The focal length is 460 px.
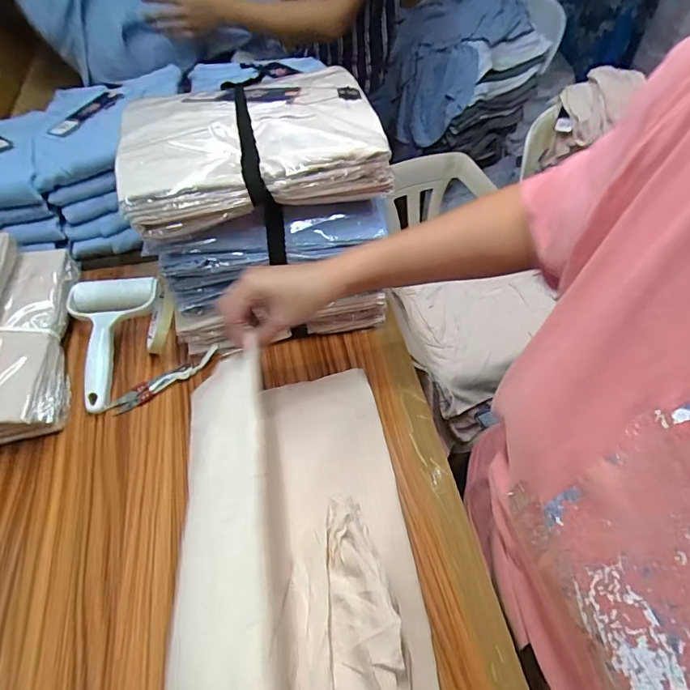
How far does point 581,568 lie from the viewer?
226 mm

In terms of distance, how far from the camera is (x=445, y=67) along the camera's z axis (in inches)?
59.19

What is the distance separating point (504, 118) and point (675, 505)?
1.77 m

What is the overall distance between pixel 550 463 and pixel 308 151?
1.097 ft

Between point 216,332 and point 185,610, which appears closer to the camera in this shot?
point 185,610

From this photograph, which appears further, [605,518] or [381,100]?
[381,100]

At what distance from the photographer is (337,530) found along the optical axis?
436 mm

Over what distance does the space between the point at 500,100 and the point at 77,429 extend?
1.65 meters

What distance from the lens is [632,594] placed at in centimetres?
20.4

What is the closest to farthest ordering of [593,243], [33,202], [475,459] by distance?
[593,243] → [475,459] → [33,202]

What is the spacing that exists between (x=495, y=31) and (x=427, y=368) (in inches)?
50.80

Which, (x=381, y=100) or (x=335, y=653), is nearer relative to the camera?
(x=335, y=653)

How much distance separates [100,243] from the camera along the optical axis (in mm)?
659

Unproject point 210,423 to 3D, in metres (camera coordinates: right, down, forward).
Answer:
(-0.129, 0.075, 0.447)

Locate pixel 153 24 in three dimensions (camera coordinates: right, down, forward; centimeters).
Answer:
(-33.3, -55.6, 80.6)

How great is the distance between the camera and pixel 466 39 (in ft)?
4.87

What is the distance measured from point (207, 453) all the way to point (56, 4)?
3.252 feet

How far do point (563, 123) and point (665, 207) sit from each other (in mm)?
1114

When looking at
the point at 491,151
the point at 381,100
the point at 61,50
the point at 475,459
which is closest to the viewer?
the point at 475,459

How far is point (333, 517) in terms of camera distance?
1.475ft

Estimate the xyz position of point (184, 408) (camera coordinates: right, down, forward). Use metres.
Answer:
(-0.188, 0.074, 0.542)

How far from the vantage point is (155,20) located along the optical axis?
0.80m

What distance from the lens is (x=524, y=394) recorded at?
279 mm
